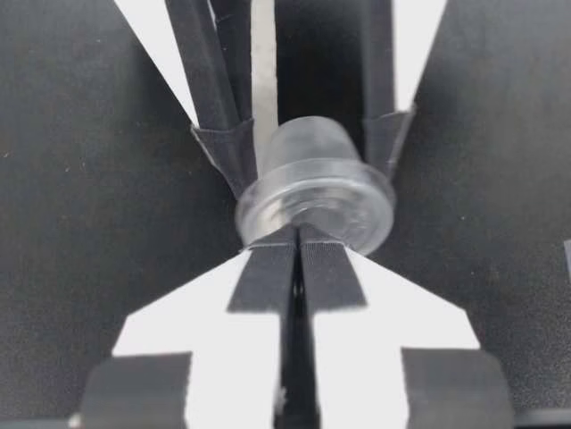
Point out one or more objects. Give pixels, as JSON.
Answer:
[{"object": "cup", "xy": [312, 191]}]

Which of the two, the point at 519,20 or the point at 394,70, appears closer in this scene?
the point at 394,70

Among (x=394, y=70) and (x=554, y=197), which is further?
(x=554, y=197)

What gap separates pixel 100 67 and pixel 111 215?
5.6cm

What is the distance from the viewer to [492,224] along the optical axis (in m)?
0.18

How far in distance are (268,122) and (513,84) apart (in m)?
0.09

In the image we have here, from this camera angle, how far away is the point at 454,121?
19.4 cm

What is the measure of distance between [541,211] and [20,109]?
180mm

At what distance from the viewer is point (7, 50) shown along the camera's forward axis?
20.6cm

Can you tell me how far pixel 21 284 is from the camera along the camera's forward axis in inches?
7.13

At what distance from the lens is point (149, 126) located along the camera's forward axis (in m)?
0.20

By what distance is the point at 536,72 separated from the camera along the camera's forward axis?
199 millimetres

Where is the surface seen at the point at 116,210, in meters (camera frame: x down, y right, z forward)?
(0.000, -0.062, 0.188)

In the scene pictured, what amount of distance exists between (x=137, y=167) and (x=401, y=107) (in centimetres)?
9.6

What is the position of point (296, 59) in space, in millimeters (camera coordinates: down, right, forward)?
(-54, -2, 202)

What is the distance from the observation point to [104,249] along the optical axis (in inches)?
7.24

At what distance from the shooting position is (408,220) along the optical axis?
0.606 feet
